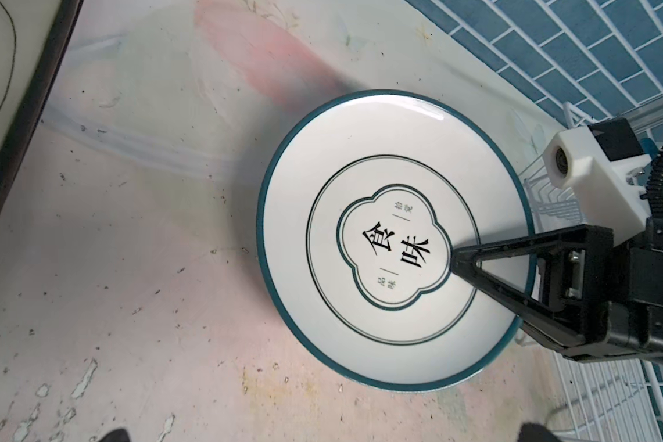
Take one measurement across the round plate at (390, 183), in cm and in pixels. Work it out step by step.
Actual size ≈ 17.1 cm
Opposite edges: (371, 384), (414, 94)
Size in the image = sqrt((414 - 371)^2 + (384 - 94)^2) = 293 px
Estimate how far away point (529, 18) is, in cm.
54.2
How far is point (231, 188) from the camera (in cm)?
25.9
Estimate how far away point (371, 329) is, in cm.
23.3
